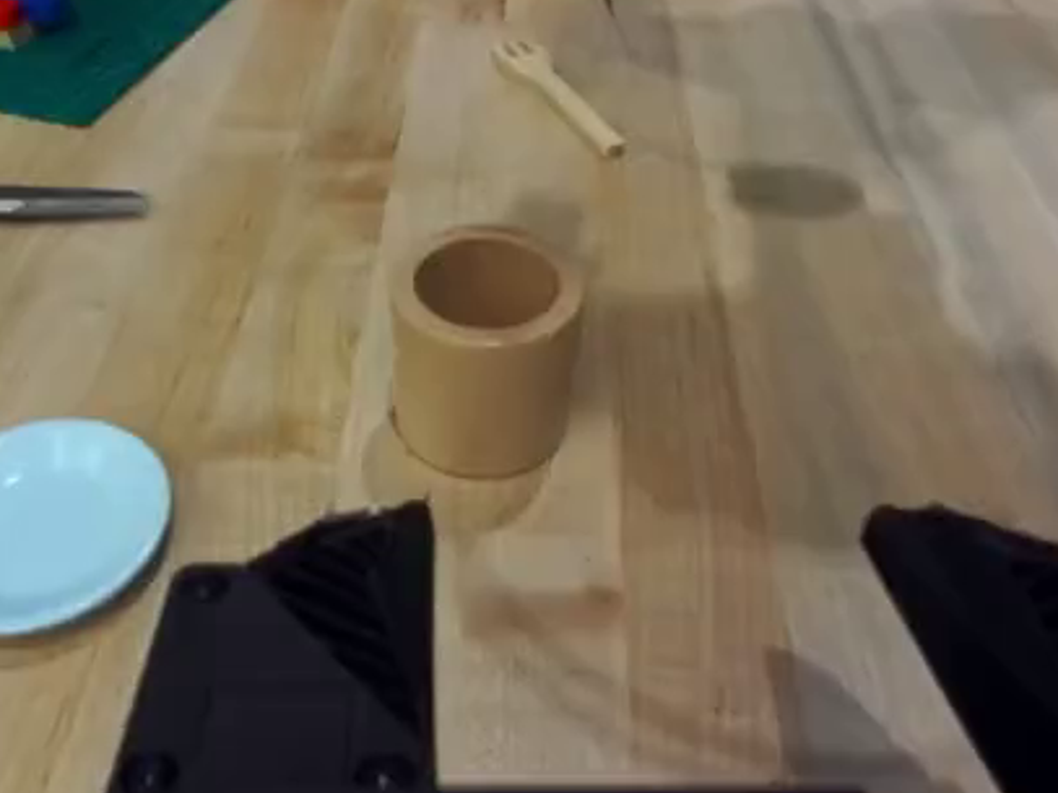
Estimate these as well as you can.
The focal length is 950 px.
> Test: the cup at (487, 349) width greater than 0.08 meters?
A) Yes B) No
B
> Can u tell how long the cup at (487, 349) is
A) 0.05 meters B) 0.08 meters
B
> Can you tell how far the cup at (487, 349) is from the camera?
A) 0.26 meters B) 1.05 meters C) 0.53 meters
A
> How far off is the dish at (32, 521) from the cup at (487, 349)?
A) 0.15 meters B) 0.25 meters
A
